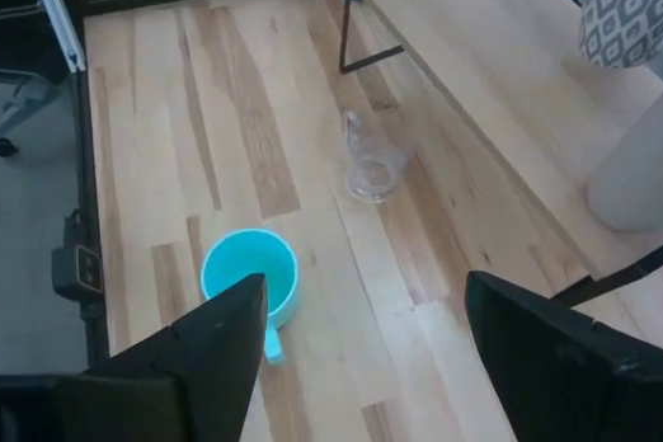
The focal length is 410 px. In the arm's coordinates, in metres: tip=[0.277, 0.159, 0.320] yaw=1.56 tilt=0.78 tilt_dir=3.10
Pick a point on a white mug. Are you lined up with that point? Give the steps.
White mug: at (661, 182)
Spot straight below the gripper: (328, 368)
Offset right in the picture ≈ 0.208 m
Offset up in the picture ≈ 0.100 m
Picture right, in the arm's axes = (cos(yaw), sin(yaw)) = (cos(1.56), sin(1.56)) = (0.011, 1.000)
Picture up, in the arm's axes = (-sin(yaw), cos(yaw)) = (-1.000, 0.011)
Move = offset right × picture right + offset up × picture up = 0.208 × (0.011, 1.000) + 0.100 × (-1.000, 0.011) = (-0.098, 0.209) m
Goal = tip + move = (0.277, 0.159) + (-0.098, 0.209) = (0.179, 0.368) m
Length of the move = √((-0.098)² + 0.209²) = 0.231 m
Lined up (within 0.02 m)? 0.231 ≥ 0.02, so no
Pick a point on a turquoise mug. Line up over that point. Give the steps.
Turquoise mug: at (252, 252)
Spot straight below the gripper: (328, 368)
Offset right in the picture ≈ -0.077 m
Offset up in the picture ≈ 0.102 m
Picture right, in the arm's axes = (cos(yaw), sin(yaw)) = (cos(1.56), sin(1.56)) = (0.011, 1.000)
Picture up, in the arm's axes = (-sin(yaw), cos(yaw)) = (-1.000, 0.011)
Move = offset right × picture right + offset up × picture up = -0.077 × (0.011, 1.000) + 0.102 × (-1.000, 0.011) = (-0.103, -0.076) m
Goal = tip + move = (0.277, 0.159) + (-0.103, -0.076) = (0.174, 0.083) m
Length of the move = √((-0.103)² + (-0.076)²) = 0.128 m
Lined up to begin with (within 0.02 m)? 0.128 ≥ 0.02, so no
